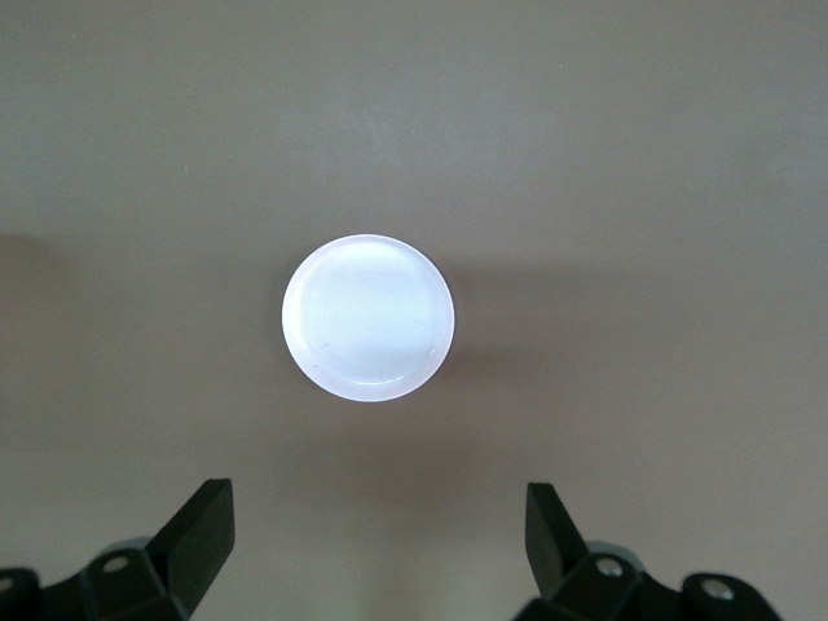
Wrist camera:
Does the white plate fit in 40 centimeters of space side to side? yes
